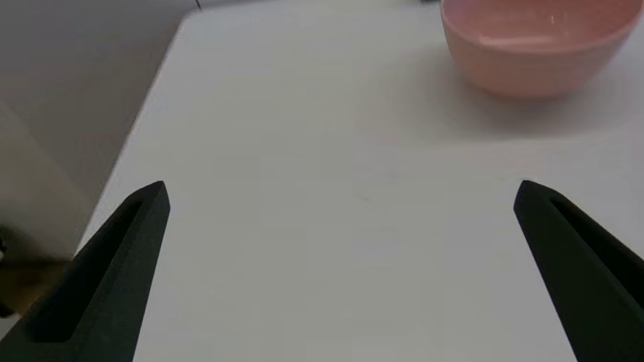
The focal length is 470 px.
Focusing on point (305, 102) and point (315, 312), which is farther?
point (305, 102)

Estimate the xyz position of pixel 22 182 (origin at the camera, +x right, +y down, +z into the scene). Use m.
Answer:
(-0.678, 0.003, 1.036)

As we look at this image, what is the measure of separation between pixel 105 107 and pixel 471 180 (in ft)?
2.089

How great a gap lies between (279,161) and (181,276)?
129 mm

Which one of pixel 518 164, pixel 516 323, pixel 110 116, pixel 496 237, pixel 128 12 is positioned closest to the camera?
pixel 516 323

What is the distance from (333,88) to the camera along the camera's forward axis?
0.463 m

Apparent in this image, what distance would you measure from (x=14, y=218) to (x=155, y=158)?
953 millimetres

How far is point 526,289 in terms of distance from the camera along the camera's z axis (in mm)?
294

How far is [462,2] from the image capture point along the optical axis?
434 millimetres

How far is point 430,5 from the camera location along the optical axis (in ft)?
1.727

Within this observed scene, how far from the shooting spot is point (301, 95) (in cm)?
46.5

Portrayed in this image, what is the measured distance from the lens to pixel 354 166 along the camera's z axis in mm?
391

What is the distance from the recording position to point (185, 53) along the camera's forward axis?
0.557m

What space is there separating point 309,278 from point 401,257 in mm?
66

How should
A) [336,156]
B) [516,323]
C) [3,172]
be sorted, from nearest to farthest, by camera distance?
[516,323], [336,156], [3,172]

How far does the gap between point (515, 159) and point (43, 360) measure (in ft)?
1.173

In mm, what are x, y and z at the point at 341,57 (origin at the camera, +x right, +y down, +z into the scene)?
(20, -128, 494)

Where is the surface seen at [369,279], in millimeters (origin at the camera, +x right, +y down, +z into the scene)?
(33, 68, 319)

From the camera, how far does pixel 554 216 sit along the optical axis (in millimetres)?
103

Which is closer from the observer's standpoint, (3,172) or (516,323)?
(516,323)

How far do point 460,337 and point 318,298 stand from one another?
0.096m

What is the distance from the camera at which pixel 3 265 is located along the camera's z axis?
1369mm

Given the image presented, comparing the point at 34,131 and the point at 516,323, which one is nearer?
the point at 516,323
